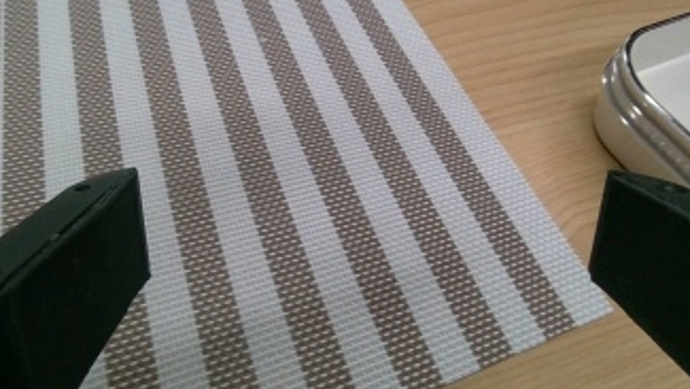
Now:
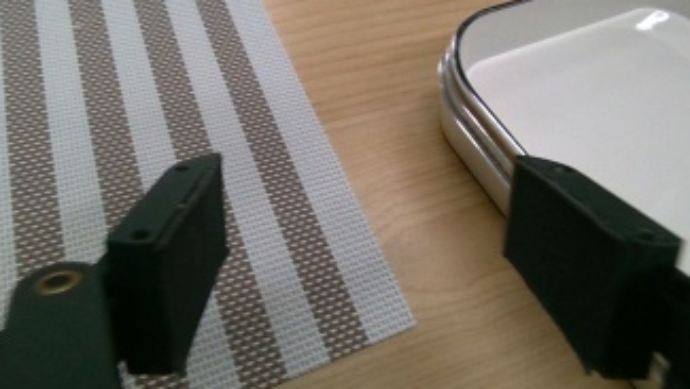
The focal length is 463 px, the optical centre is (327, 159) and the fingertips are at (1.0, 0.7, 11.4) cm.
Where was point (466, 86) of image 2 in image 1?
[642, 91]
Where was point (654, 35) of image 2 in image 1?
out of view
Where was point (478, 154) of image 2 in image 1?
[651, 158]
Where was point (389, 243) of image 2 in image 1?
[573, 238]
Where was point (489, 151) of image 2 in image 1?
[666, 156]
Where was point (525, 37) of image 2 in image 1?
[679, 49]
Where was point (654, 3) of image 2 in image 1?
out of view
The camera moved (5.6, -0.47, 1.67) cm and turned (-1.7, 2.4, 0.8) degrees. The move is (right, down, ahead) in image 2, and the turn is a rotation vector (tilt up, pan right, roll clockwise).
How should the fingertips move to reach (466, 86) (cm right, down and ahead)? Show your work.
Same point in image 1: (642, 91)
Lens distortion: small
With the camera's turn undone = (642, 91) rotated by (1.7, -2.4, -0.8) degrees = (615, 75)
Shift in x = 615 - 466 = 149 px
Pixels from centre = 615 - 327 = 288 px
Depth = (focal length · move right - pixels from centre · move ahead) / shift = (463 · 5.6 - 288 · 1.67) / 149 = (2592.8 - 480.96) / 149 = 2111.84 / 149 = 14.2 cm
Right of the camera = (x - centre x) · depth / focal length = (466 - 327) · 14.2 / 463 = 4.3 cm
Down from the camera = (y - centre y) · depth / focal length = (86 - 159) · 14.2 / 463 = -2.2 cm
Offset = (right, down, depth) - fingertips = (4.3, -2.2, 14.2) - (1.0, 0.7, 11.4) = (3.3, -2.9, 2.8) cm
Between the fingers? no
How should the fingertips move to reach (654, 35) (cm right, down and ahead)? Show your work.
Same point in image 1: out of view, so can't triangulate
Depth ≈ 20.5 cm
Right of the camera ≈ 14.7 cm
Down from the camera ≈ -5.6 cm
Offset = (right, down, depth) - fingertips = (14.7, -5.6, 20.5) - (1.0, 0.7, 11.4) = (13.7, -6.3, 9.1) cm
Between the fingers? no
